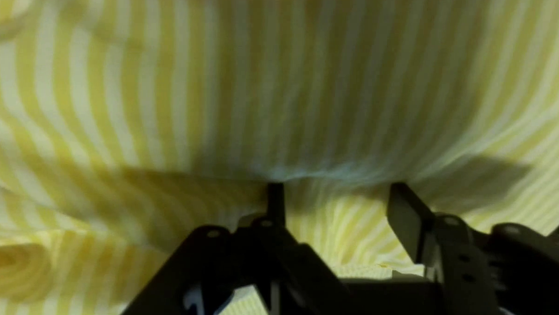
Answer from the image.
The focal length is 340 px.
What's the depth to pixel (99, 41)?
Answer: 4.0 in
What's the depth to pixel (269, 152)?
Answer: 5.2 in
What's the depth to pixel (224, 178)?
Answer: 5.5 in
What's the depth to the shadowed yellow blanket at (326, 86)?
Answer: 4.8 in
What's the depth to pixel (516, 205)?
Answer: 6.5 in
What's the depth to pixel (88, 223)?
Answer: 5.1 in
